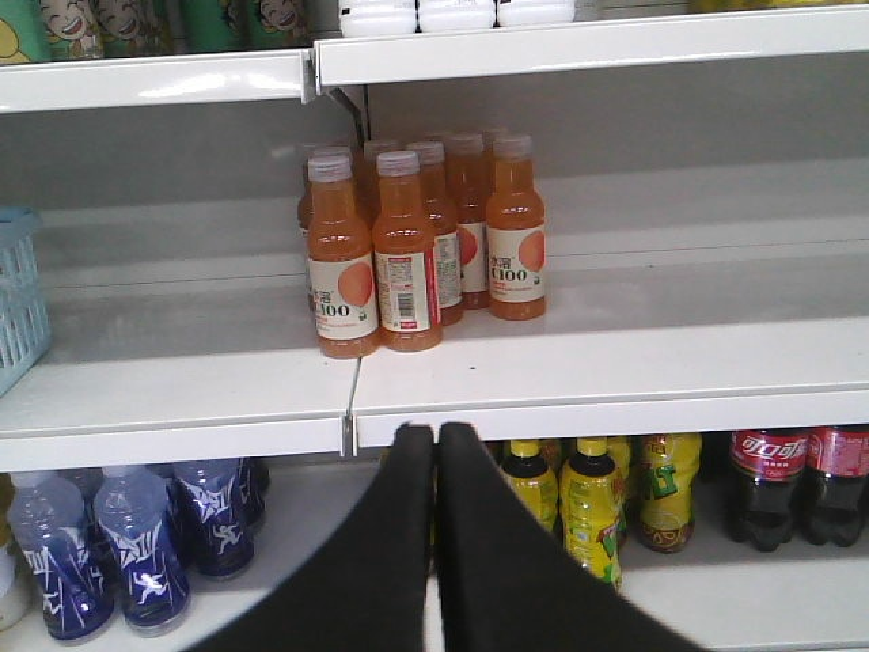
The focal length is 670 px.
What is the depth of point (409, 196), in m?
0.64
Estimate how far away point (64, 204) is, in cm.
86.3
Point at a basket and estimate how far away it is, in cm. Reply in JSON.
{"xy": [21, 291], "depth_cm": 67.6}
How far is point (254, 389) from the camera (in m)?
0.64
